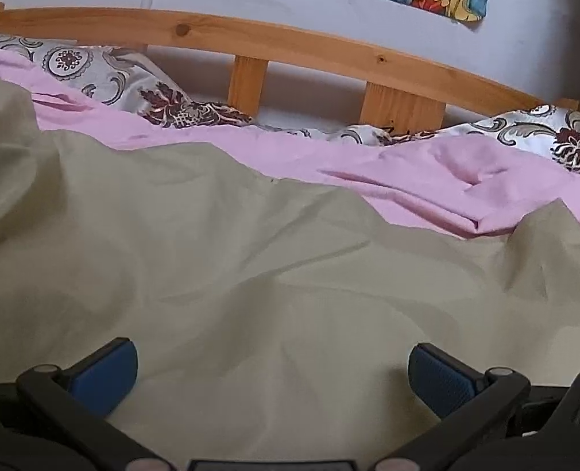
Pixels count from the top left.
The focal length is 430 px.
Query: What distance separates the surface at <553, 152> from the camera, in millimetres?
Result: 407 millimetres
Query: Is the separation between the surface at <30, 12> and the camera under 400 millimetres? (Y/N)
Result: N
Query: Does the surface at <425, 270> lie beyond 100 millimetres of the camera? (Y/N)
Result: Y
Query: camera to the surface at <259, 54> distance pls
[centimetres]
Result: 55.9 centimetres
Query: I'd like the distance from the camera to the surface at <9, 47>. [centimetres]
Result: 43.6 centimetres
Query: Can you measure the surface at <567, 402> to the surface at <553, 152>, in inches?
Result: 17.2 inches
